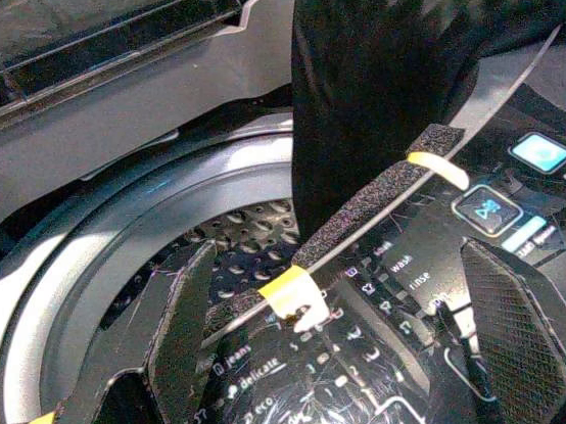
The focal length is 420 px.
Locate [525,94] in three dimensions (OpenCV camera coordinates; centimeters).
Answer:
(10.8, -5.2, 18.2)

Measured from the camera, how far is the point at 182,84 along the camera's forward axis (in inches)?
14.38

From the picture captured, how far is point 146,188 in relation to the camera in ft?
1.407

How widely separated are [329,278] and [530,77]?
14.1cm

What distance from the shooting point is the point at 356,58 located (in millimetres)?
313

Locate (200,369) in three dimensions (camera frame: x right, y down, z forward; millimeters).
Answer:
(-25, 47, 127)

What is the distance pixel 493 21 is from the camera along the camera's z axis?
0.724ft

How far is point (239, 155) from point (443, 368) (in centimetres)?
36.0

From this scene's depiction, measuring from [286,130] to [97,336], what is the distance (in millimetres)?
281

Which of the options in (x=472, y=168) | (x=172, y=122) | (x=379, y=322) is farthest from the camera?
(x=172, y=122)

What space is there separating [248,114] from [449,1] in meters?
0.237

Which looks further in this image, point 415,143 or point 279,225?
point 279,225

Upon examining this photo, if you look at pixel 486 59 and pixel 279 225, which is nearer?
pixel 486 59

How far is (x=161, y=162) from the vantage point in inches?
17.22

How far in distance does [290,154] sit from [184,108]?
0.126m

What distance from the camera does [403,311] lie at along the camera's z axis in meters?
0.127

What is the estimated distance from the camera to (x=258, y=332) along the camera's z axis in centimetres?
13.0

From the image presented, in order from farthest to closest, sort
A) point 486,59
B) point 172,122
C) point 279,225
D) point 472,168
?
point 279,225
point 172,122
point 486,59
point 472,168

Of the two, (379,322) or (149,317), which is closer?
(149,317)

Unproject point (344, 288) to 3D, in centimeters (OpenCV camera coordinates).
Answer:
(2.0, 2.5, 13.4)

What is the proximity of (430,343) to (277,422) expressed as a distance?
49mm

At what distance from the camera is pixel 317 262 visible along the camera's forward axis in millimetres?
142

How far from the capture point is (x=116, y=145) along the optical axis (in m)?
0.359
